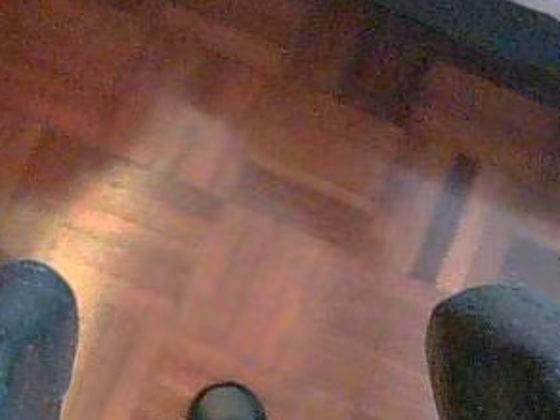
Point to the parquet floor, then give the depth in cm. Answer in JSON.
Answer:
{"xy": [344, 180], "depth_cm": 71.1}

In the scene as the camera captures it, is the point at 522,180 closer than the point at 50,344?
No

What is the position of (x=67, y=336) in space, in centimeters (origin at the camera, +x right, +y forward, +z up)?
(-2.7, 9.5, -1.6)

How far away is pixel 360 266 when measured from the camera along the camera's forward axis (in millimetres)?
698

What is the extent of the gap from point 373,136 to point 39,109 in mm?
304

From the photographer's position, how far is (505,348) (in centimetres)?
8.5

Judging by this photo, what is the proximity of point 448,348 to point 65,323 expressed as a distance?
49 millimetres

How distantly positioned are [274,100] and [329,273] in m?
0.166

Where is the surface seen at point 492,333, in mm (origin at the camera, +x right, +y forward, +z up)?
(24, 89, -14)

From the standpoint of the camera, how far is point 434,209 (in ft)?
2.347

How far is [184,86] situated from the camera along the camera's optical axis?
708mm

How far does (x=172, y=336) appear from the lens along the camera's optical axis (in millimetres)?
666

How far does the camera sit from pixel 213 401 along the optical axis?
24.81 inches

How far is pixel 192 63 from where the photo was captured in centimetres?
71.5

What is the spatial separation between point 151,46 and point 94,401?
1.066ft

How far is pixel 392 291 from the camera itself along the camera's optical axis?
69.9cm

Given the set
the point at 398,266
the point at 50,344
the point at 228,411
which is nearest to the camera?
the point at 50,344
